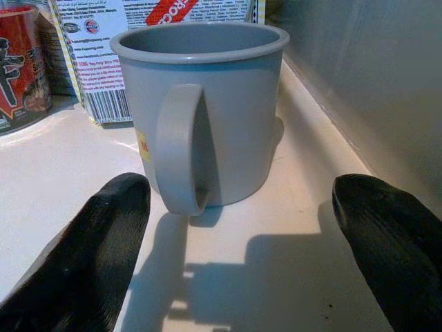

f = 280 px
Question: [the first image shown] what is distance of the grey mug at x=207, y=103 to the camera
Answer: 109 mm

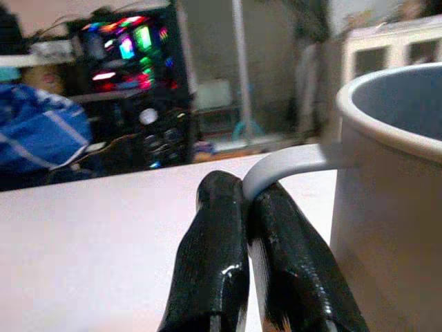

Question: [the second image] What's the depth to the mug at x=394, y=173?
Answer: 73 mm

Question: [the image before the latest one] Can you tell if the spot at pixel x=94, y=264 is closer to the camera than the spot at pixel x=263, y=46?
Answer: Yes

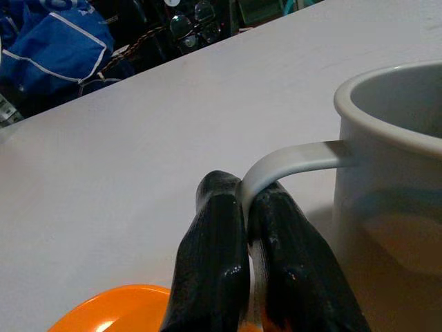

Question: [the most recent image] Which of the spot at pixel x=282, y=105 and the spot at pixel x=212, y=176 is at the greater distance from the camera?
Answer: The spot at pixel x=282, y=105

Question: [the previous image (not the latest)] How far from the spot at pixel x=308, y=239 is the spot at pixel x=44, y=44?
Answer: 1315 mm

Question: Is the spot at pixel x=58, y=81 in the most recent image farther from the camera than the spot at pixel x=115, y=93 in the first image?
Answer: Yes

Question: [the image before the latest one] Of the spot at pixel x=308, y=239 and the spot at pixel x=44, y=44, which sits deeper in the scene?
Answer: The spot at pixel x=44, y=44

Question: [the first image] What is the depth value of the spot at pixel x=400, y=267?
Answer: 67 mm

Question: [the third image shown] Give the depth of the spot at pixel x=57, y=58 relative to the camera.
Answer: 639 mm

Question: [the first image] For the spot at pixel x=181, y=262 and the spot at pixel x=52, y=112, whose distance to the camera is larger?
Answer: The spot at pixel x=52, y=112

